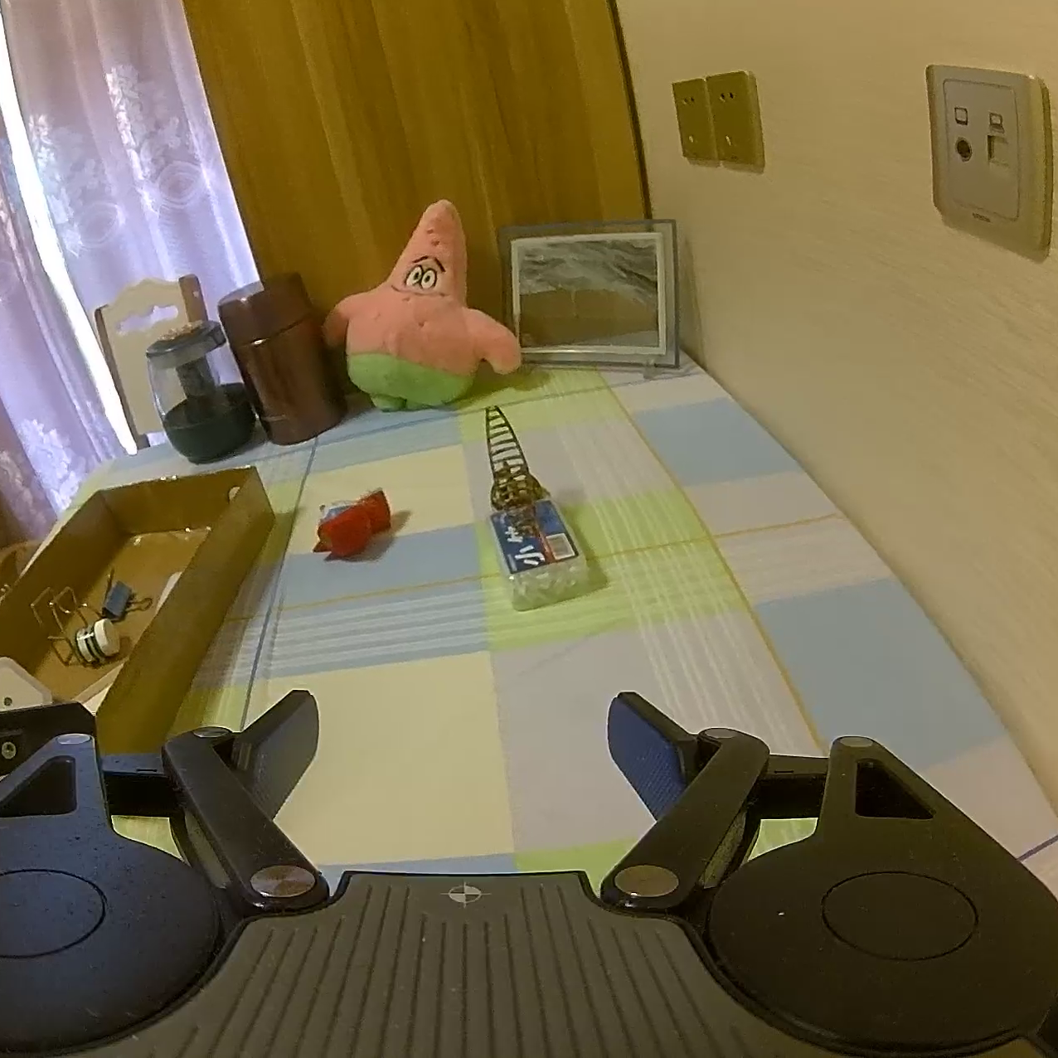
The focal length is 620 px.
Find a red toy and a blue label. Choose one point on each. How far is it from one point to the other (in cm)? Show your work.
Red toy: at (347, 528), depth ≈ 49.6 cm
Blue label: at (541, 546), depth ≈ 42.2 cm
Offset across the image ≈ 14.7 cm
Depth offset = 49.6 − 42.2 = 7.4 cm
Distance = √(offset across the image² + depth offset²) = √(14.7² + 7.4²) = 16.5 cm
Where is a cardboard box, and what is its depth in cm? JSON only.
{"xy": [126, 543], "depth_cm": 61.8}
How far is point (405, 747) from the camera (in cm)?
35.3
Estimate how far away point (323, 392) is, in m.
0.72
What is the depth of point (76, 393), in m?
1.55
